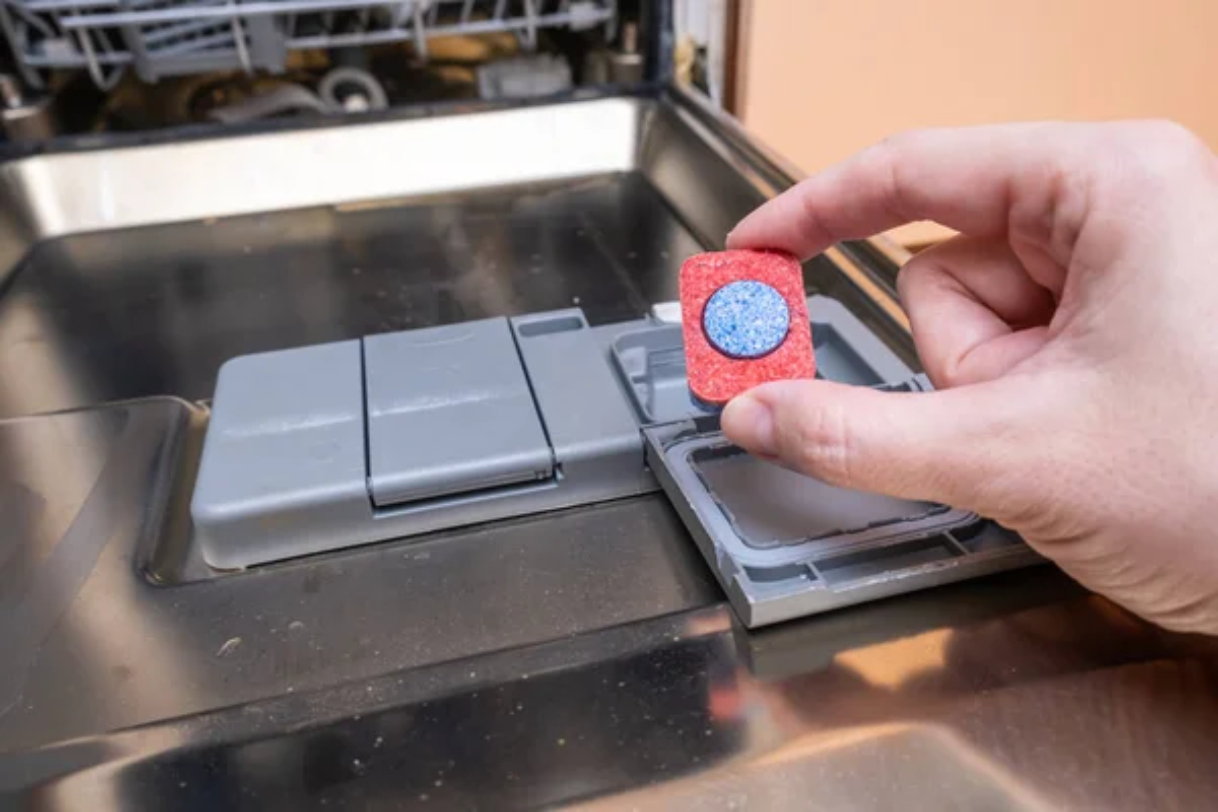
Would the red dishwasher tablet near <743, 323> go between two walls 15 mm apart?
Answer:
no
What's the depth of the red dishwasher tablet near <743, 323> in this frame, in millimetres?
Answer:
321 mm
